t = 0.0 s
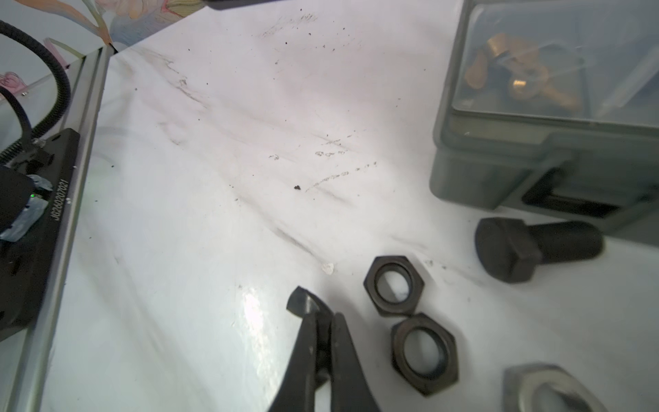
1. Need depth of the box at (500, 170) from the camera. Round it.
Approx. 9 centimeters
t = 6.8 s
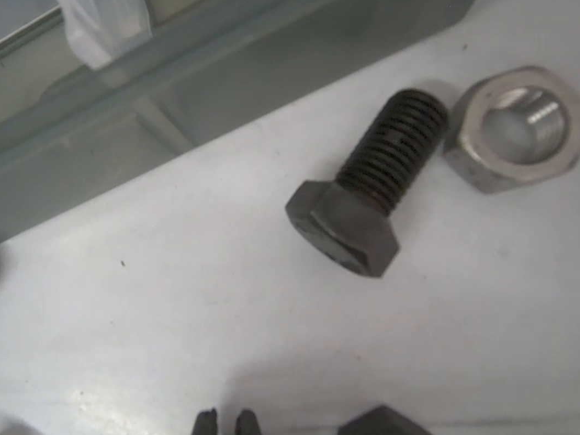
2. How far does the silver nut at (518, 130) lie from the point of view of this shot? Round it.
Approx. 10 centimeters
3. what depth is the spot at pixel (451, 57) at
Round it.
Approx. 11 centimeters
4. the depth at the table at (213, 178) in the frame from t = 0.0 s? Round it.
Approx. 18 centimeters
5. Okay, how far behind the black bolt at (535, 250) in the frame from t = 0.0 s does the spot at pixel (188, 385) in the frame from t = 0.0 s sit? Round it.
Approx. 3 centimeters
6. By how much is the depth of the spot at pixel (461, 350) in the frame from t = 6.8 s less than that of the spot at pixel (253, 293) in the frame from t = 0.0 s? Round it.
3 centimeters
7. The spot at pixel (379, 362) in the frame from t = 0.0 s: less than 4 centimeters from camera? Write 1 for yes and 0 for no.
0
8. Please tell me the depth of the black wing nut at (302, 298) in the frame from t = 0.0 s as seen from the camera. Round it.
Approx. 10 centimeters
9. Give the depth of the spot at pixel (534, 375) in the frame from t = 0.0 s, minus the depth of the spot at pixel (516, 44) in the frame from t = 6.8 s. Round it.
-3 centimeters
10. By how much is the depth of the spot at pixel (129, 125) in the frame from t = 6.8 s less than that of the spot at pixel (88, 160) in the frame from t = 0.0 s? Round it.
16 centimeters
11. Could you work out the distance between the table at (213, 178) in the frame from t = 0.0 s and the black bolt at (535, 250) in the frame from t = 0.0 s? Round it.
Approx. 19 centimeters
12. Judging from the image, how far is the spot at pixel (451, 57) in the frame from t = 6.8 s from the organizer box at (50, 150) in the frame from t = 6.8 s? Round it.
Approx. 10 centimeters
